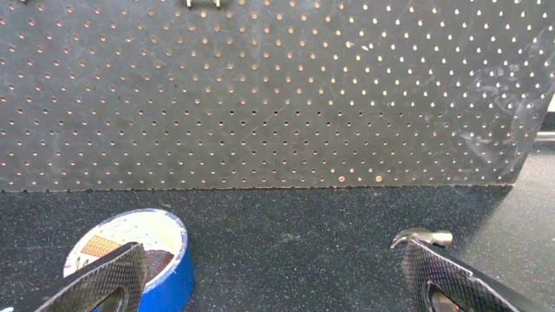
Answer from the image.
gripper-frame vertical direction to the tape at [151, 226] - down
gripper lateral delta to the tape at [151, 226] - left 11.8 centimetres
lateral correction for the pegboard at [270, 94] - left
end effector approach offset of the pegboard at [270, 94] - 24.3 centimetres
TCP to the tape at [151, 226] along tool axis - 12.6 centimetres
